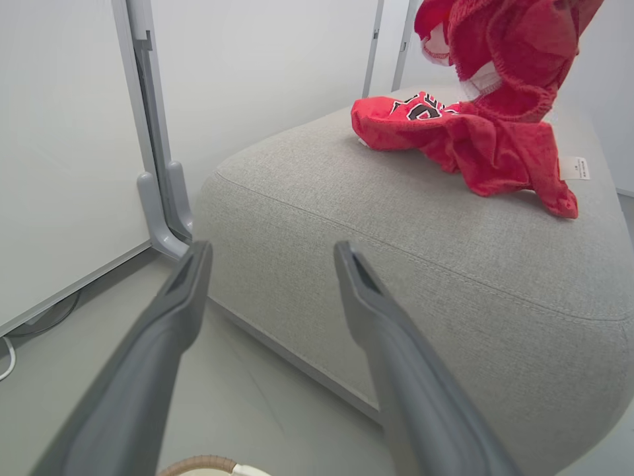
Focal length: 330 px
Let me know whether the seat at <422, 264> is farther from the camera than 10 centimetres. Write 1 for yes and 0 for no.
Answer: 1
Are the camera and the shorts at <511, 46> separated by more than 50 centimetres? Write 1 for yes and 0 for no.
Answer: 0
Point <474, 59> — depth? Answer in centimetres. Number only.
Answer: 28.8
